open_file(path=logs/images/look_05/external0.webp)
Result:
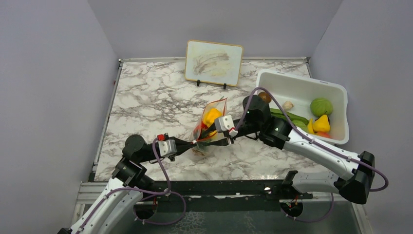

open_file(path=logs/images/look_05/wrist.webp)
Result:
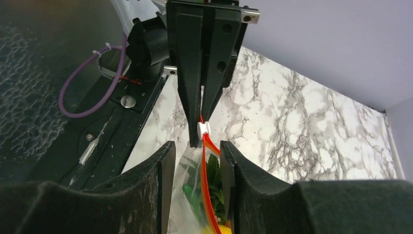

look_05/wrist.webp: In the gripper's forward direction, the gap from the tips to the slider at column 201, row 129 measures 35 millimetres.
